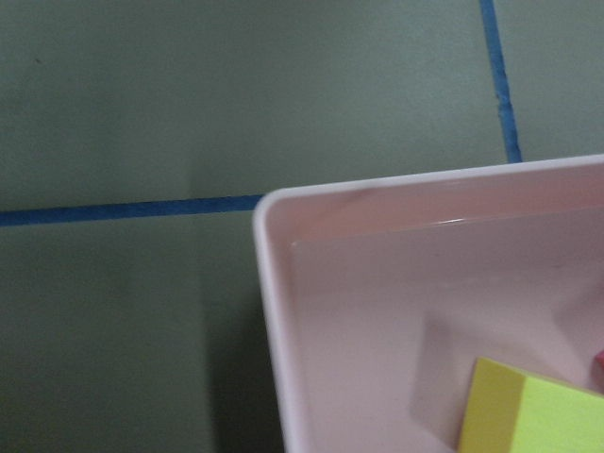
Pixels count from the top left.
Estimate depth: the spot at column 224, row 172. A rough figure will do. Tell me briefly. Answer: Maybe 30 centimeters.
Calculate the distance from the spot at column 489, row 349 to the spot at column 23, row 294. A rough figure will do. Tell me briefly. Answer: It comes to 30 centimeters.
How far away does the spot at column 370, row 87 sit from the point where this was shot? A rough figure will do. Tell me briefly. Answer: Approximately 31 centimeters.
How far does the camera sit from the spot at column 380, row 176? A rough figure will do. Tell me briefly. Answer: I'd say 30 centimeters.
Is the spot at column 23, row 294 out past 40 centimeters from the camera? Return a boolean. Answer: False
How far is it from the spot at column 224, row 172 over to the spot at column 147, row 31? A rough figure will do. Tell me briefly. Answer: My estimate is 12 centimeters.
